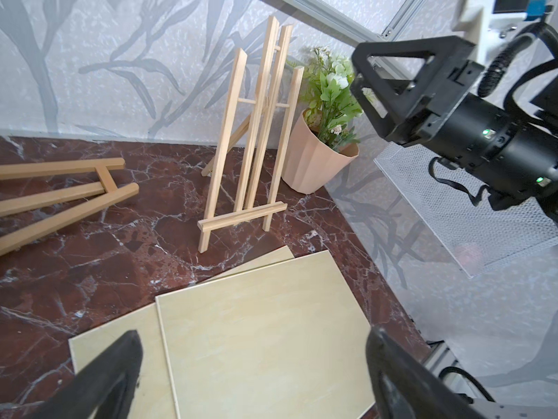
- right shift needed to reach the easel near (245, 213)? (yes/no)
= No
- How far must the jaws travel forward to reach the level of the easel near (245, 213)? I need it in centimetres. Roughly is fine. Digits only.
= 37
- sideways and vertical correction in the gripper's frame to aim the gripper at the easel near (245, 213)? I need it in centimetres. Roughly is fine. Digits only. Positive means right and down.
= (-1, 14)
